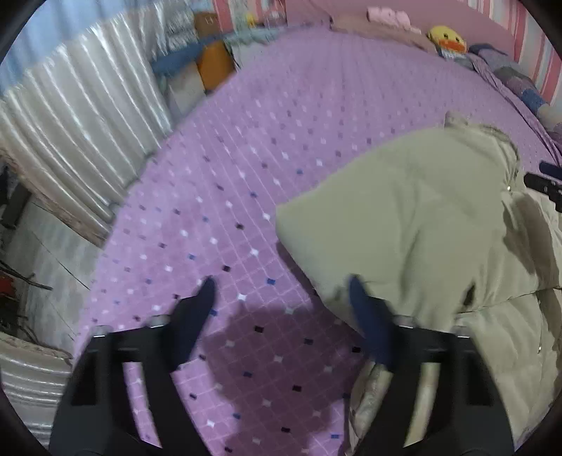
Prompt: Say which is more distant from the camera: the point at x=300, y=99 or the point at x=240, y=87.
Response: The point at x=240, y=87

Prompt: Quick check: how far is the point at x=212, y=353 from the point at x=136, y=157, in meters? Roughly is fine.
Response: ~1.14 meters

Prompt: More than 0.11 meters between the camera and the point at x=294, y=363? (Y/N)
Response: Y

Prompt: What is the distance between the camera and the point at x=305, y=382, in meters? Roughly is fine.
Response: ~0.18 meters

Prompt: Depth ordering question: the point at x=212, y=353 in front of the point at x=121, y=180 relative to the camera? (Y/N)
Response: Y

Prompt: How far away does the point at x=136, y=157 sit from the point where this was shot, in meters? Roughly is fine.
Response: ~0.95 meters

